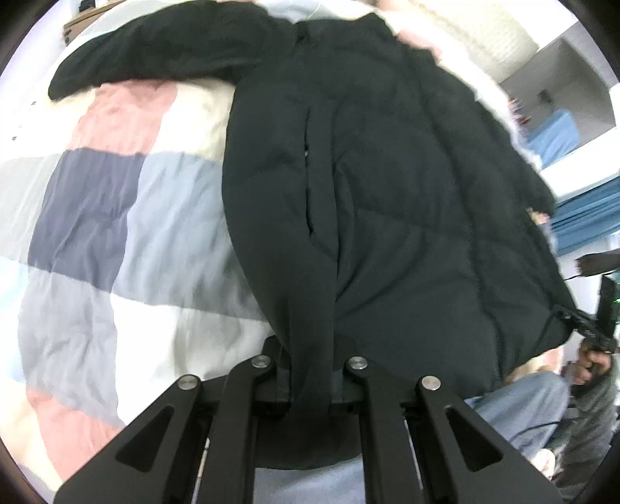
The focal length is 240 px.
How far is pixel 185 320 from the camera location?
0.605 feet

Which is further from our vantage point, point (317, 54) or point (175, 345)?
point (317, 54)

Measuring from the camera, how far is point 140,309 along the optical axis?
174mm

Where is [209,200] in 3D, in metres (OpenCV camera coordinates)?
(-0.098, -0.055, 0.219)

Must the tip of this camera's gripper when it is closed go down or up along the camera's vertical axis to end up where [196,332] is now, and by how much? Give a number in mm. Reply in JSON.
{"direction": "down", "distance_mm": 32}

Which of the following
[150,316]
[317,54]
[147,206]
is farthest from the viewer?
[317,54]

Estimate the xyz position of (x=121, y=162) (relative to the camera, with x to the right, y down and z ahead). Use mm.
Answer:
(-215, -108, 197)

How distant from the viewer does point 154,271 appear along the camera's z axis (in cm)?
18.6

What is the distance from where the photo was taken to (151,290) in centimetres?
18.1

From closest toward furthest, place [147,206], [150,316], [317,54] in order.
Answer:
[150,316]
[147,206]
[317,54]

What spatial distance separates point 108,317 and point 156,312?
63 millimetres

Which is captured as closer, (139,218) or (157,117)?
(139,218)

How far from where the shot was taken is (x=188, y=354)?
178 millimetres

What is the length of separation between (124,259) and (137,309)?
0.052 metres

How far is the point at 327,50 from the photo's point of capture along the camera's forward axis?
0.229m

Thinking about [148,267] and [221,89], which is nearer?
[148,267]

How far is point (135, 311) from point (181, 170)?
151mm

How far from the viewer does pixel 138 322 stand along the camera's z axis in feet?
0.563

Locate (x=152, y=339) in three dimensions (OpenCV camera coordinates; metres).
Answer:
(-0.139, 0.075, 0.171)

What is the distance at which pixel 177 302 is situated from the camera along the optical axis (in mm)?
185

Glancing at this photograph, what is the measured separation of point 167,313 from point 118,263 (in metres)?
0.076

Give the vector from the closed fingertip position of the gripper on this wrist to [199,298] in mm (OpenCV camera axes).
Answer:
(-96, 3, 64)

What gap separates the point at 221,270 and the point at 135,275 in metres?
0.088

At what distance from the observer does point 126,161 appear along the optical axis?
0.653ft

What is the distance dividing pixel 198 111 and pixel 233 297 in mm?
235

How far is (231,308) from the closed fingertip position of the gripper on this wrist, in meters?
0.096
